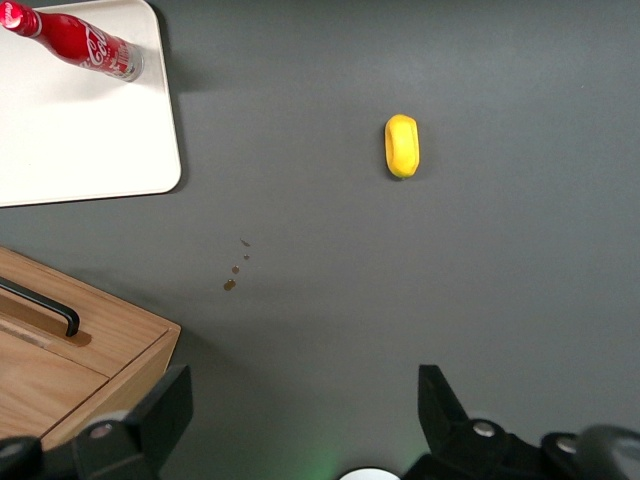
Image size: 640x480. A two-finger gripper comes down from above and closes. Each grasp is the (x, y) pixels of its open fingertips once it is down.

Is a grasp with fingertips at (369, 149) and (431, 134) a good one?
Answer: Yes

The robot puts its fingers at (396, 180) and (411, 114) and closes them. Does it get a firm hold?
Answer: Yes

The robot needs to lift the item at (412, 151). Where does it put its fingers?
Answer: [[377, 149], [422, 144]]

